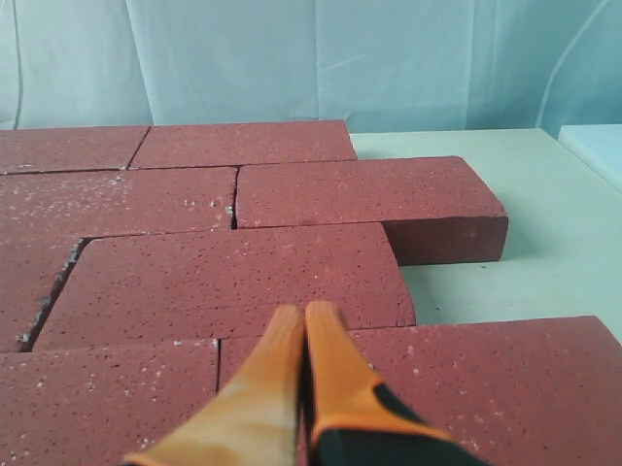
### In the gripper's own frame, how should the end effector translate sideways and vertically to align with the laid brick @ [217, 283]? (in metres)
left 0.062 metres; down 0.094 metres

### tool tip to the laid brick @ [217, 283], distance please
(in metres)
0.230 metres

